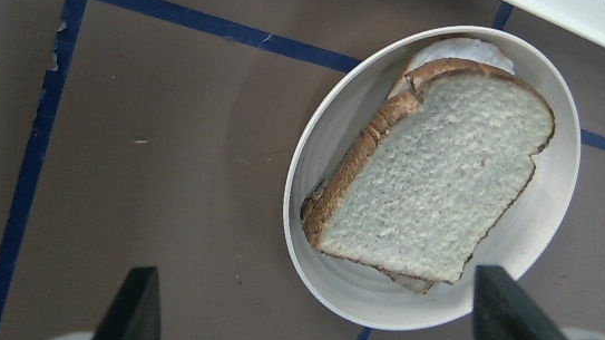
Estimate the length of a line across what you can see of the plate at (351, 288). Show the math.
Actual size: about 19.7 cm
Edges: (297, 269), (565, 83)
Apparent size = sqrt((565 - 297)^2 + (269 - 83)^2) = 326 px
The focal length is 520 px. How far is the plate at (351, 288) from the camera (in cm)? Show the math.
Depth = focal length * actual size / apparent size = 520 * 19.7 / 326 = 31.4 cm
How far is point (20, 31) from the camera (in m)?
0.257
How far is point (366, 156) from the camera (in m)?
0.285
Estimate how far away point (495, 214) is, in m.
0.315
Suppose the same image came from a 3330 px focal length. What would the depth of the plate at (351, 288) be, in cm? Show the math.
Depth = focal length * actual size / apparent size = 3330 * 19.7 / 326 = 201.2 cm
